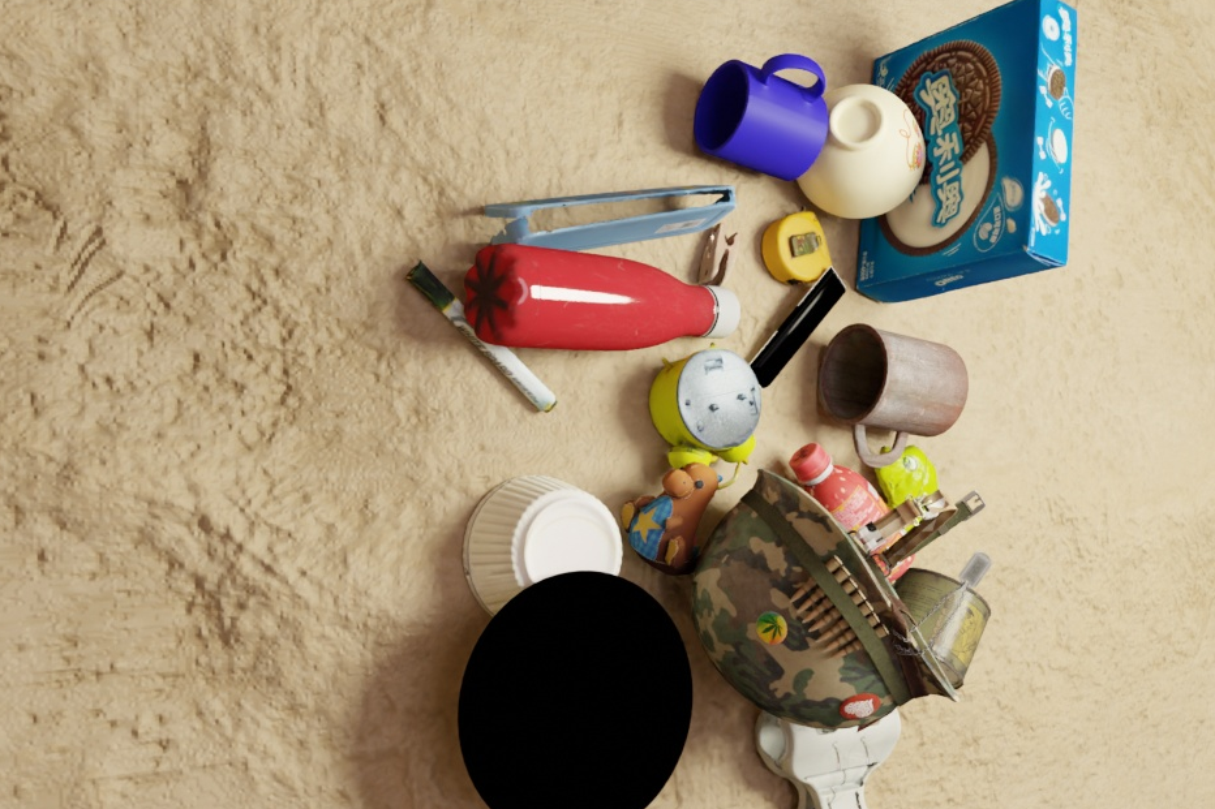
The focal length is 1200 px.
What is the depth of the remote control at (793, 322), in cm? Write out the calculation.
Edges: (839, 276), (755, 377)
Actual size across the view: about 11.4 cm
Size in the image = sqrt((839 - 755)^2 + (377 - 276)^2) = 131 px
Depth = focal length * actual size / size in the image = 1200 * 11.4 / 131 = 104.4 cm
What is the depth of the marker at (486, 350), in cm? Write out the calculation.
Edges: (412, 268), (552, 409)
Actual size across the view: about 14.7 cm
Size in the image = sqrt((552 - 412)^2 + (409 - 268)^2) = 199 px
Depth = focal length * actual size / size in the image = 1200 * 14.7 / 199 = 88.6 cm
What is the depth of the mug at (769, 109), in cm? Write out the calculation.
Edges: (693, 118), (829, 118)
Actual size across the view: about 11.4 cm
Size in the image = 829 - 693 = 136 px
Depth = focal length * actual size / size in the image = 1200 * 11.4 / 136 = 100.6 cm
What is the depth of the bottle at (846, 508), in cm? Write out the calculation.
Edges: (800, 447), (911, 564)
Actual size across the view: about 14.0 cm
Size in the image = sqrt((911 - 800)^2 + (564 - 447)^2) = 161 px
Depth = focal length * actual size / size in the image = 1200 * 14.0 / 161 = 104.3 cm
